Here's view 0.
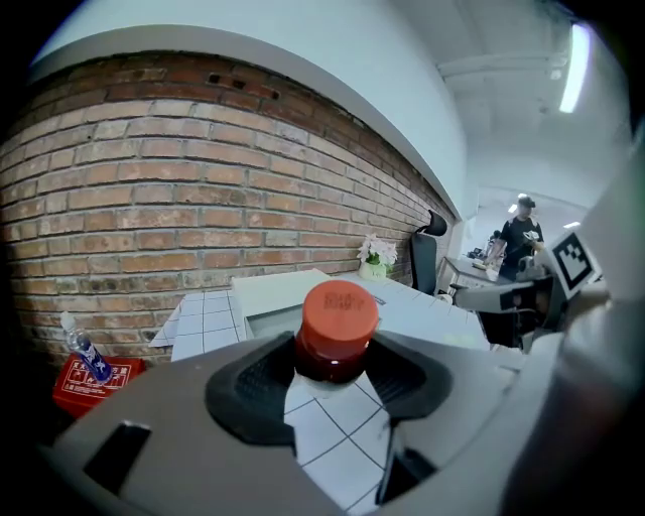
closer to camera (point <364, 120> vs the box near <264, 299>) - The box near <264, 299>.
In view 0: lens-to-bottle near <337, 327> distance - 2.1 inches.
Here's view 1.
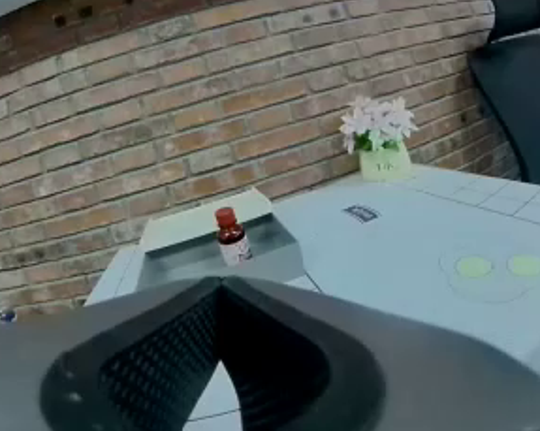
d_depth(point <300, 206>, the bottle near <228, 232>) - 10.1 inches.
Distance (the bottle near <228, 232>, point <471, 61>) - 35.1 inches.
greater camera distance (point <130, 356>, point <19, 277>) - Point <19, 277>.
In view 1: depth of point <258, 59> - 25.5 inches.
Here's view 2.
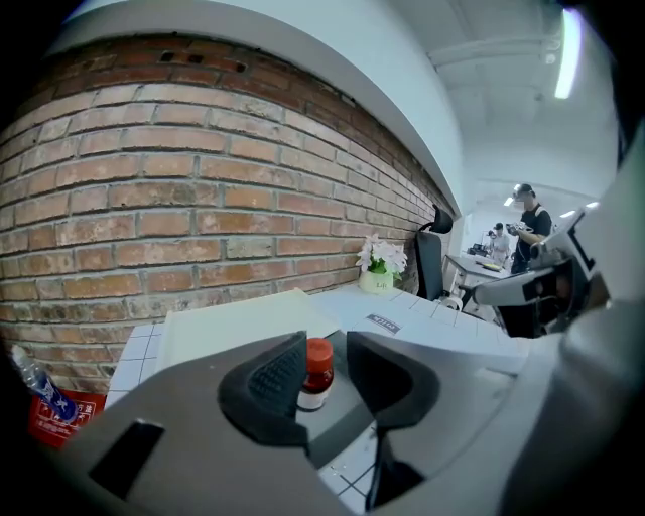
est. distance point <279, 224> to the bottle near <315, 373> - 13.1 inches.
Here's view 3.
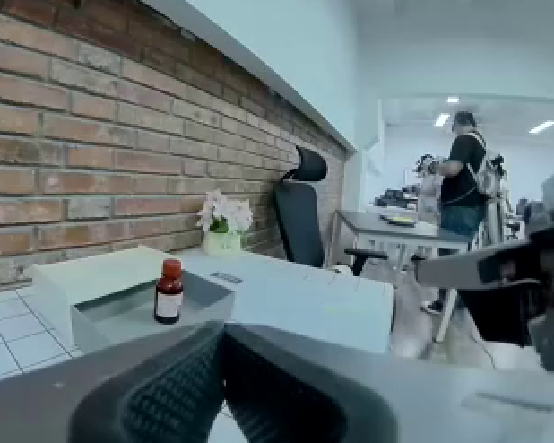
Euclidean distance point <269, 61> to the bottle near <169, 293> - 34.9 inches.
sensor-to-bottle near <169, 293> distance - 15.7 inches.
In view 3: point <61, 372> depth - 2.3 inches.
